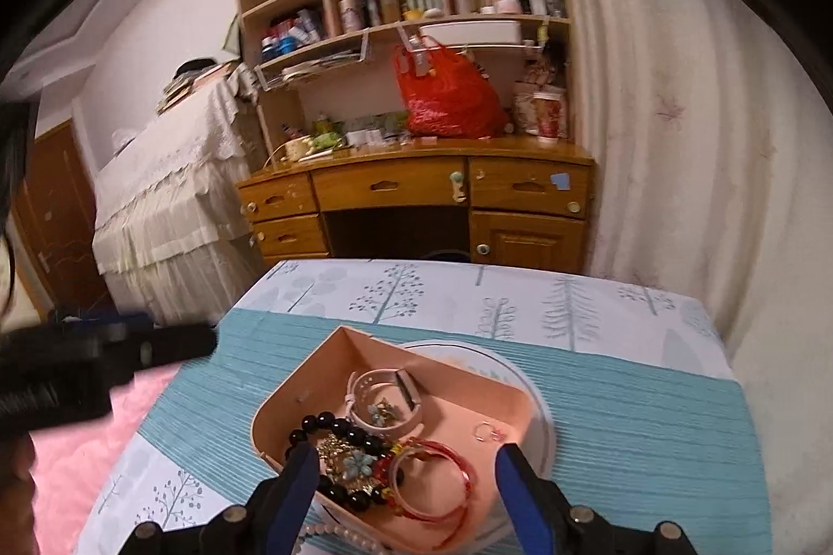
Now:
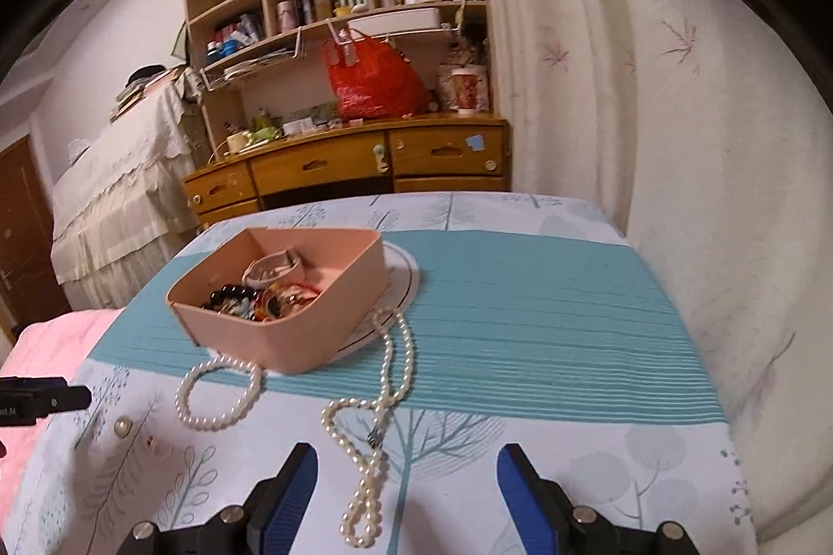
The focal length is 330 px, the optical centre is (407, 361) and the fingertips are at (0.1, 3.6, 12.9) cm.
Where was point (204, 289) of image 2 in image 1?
[292, 408]
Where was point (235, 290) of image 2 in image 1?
[338, 427]
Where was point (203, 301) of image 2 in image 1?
[292, 424]
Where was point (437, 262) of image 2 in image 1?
[571, 410]
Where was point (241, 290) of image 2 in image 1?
[348, 432]
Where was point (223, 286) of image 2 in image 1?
[319, 414]
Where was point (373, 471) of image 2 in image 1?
out of view
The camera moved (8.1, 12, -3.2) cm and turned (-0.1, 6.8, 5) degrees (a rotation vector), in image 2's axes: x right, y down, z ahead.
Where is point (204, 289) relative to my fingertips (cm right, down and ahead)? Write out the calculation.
Match in image 1: (292, 408)
Lens distortion: too large to triangulate
Estimated depth: about 27.3 cm
Right of the camera: about -19.8 cm
Down from the camera: about -7.1 cm
From the fingertips = (right, down, depth) - fingertips = (-19.8, -7.1, 27.3) - (0.1, 3.6, 12.9) = (-19.9, -10.7, 14.4) cm
Between the fingers? no
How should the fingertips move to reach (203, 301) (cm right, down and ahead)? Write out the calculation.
Match in image 1: (292, 424)
Lens distortion: too large to triangulate
Estimated depth: about 27.4 cm
Right of the camera: about -19.9 cm
Down from the camera: about -5.9 cm
From the fingertips = (right, down, depth) - fingertips = (-19.9, -5.9, 27.4) - (0.1, 3.6, 12.9) = (-20.0, -9.5, 14.5) cm
Between the fingers? no
